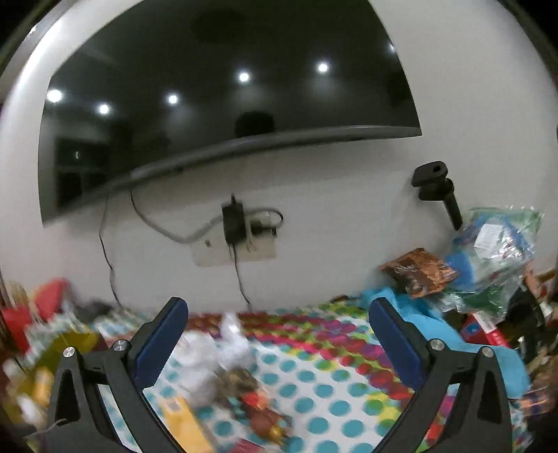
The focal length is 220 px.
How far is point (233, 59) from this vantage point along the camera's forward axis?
0.24 metres

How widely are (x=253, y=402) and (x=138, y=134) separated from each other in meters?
0.41

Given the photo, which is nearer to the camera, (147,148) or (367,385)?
(367,385)

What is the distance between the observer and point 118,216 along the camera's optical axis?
16.30 inches

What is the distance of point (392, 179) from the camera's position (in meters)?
0.37

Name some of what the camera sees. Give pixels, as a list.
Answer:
- yellow box (185, 423)

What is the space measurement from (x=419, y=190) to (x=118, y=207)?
2.224 feet

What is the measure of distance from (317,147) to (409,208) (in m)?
0.22

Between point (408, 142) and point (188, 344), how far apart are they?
0.53 m

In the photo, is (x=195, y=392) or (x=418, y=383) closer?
(x=418, y=383)

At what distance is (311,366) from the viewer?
258mm

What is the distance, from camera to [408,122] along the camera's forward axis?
10.13 inches

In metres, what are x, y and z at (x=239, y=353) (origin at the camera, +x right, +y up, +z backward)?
(-0.051, -0.154, -0.251)

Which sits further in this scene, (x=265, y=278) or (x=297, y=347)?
(x=265, y=278)

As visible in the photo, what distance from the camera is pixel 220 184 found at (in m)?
0.39

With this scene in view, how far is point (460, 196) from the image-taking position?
35.9 cm

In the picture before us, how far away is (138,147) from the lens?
0.923ft

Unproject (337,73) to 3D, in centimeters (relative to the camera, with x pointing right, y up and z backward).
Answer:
(8.9, 24.5, -24.4)
